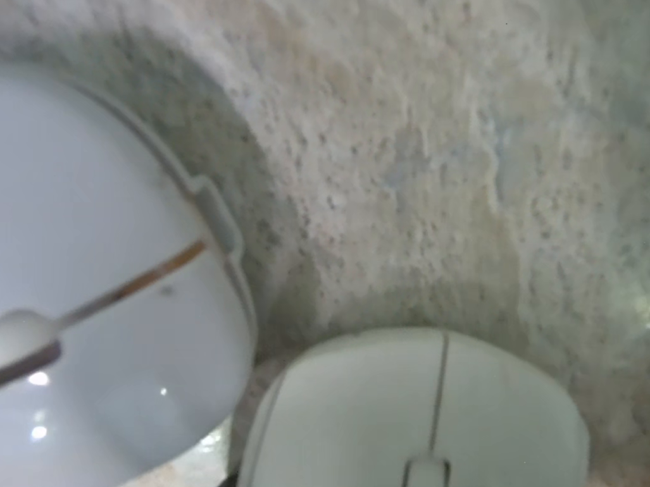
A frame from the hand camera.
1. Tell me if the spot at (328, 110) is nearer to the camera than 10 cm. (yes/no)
Yes.
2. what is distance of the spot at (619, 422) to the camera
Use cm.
8.0
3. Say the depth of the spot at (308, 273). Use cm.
7.4
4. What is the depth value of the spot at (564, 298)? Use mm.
70
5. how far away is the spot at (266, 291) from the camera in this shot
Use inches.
3.0
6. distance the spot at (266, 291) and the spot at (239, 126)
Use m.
0.027
